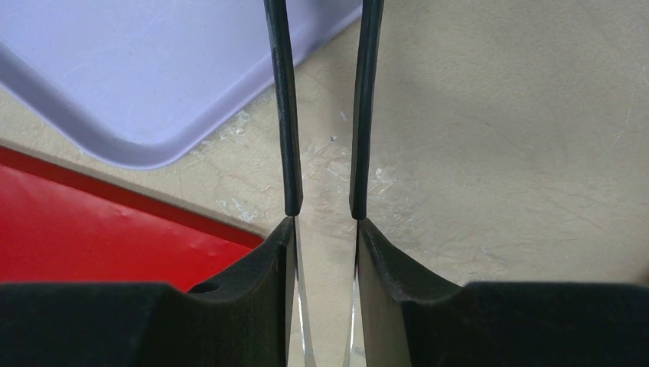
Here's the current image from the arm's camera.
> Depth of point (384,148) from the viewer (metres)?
Approximately 0.177 metres.
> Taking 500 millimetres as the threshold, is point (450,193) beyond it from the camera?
Nope.
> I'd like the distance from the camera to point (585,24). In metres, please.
Roughly 0.147 metres from the viewpoint.
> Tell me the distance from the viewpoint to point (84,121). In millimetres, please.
The camera is 158 millimetres from point (84,121).
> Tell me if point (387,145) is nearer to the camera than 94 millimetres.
Nope.
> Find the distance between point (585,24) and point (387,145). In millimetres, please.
About 103 millimetres apart.
